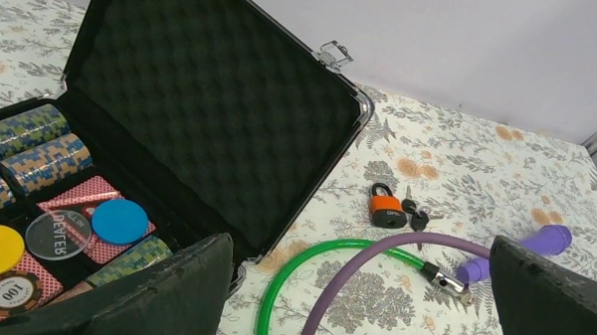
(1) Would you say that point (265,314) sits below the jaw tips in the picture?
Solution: Yes.
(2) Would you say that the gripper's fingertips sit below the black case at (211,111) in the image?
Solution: Yes.
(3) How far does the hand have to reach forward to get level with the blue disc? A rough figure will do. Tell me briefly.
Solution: 17 cm forward.
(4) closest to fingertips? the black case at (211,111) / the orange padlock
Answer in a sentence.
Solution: The black case sits closer.
